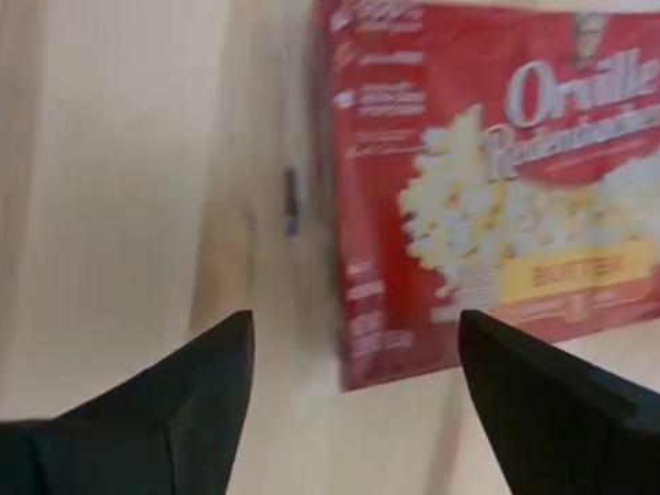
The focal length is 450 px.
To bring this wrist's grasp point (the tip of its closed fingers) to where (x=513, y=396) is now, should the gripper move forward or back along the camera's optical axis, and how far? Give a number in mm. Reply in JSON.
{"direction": "back", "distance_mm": 27}

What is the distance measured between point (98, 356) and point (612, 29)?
0.171 metres

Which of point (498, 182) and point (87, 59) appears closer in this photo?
point (87, 59)

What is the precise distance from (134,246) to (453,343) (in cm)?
9.1

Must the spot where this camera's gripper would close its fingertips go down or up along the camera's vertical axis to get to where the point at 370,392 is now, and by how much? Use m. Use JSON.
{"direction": "down", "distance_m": 0.024}

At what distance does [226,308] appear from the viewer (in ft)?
0.380

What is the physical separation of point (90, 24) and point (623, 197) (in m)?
0.160

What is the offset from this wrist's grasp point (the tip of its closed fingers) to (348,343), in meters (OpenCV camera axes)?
(-0.003, 0.007, 0.010)

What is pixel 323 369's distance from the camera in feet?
0.416

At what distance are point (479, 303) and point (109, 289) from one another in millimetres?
100

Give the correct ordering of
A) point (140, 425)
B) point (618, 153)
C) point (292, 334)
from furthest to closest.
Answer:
point (618, 153) → point (292, 334) → point (140, 425)

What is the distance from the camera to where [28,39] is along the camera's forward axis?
0.096 meters

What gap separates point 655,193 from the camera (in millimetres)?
150

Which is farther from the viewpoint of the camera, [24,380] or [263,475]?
[263,475]

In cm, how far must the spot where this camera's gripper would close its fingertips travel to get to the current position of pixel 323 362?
2.4

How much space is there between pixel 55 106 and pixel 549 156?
0.132 meters

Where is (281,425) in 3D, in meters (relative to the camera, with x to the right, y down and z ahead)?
(-0.014, 0.050, 0.125)

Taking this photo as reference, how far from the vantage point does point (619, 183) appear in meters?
0.144

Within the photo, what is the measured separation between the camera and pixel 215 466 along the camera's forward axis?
7.7 centimetres

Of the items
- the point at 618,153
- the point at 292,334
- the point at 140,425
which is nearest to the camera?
the point at 140,425

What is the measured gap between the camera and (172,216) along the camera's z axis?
0.359 feet

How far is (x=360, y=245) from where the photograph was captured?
4.56 inches

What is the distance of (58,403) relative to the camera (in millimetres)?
106

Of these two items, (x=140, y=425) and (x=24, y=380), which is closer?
(x=140, y=425)

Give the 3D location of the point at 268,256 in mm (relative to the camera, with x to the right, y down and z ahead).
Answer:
(-16, 2, 118)

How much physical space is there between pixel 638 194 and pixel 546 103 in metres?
0.048

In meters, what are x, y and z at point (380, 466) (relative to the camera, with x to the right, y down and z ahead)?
(0.015, 0.068, 0.137)
